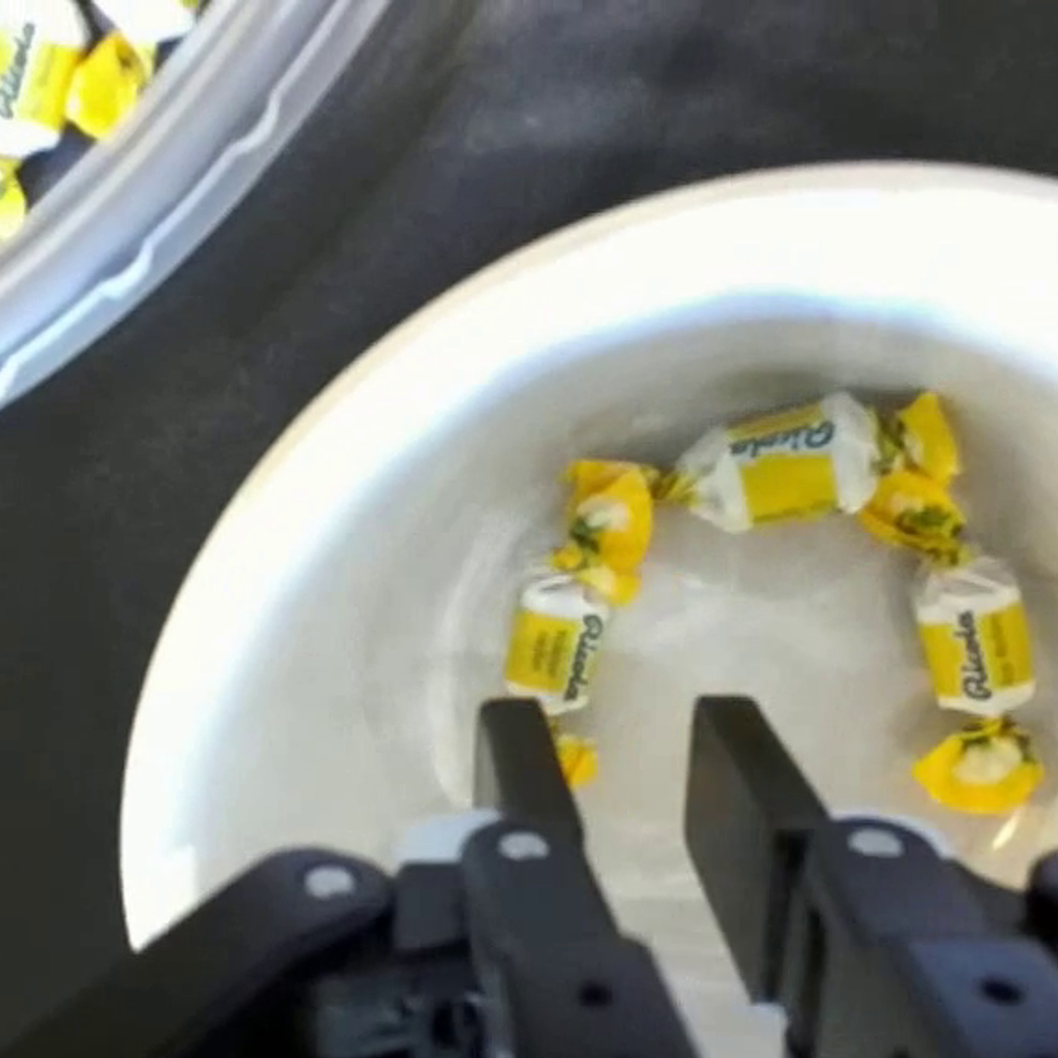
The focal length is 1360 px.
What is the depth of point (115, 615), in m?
0.24
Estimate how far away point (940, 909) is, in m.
0.11
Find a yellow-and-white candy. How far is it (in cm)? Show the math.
Pixel: (971, 598)
Edge pixels: (959, 564), (992, 716)
Apparent size = √((992 − 959)² + (716 − 564)²) = 156 px
Physical size ≈ 2.4 cm
Depth = focal length × physical size / apparent size = 1360 × 2.4 / 156 = 20.9 cm
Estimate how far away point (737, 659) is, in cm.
22.3
